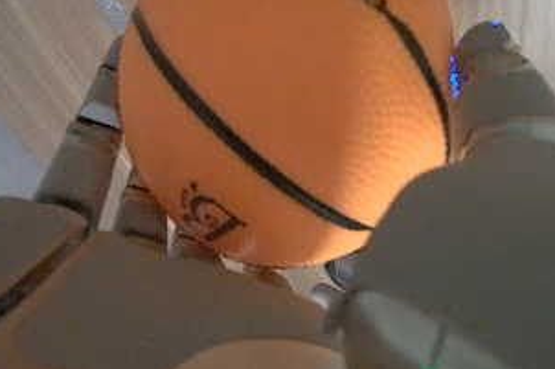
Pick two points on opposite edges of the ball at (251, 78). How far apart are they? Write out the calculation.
Physical span ≈ 8.7 cm
Opposite edges: (122, 73), (447, 86)
Span in pixels = √((447 − 122)² + (86 − 73)²) = 325 px
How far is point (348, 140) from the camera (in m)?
0.10
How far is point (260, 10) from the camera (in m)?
0.10
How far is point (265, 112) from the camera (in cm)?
9.8
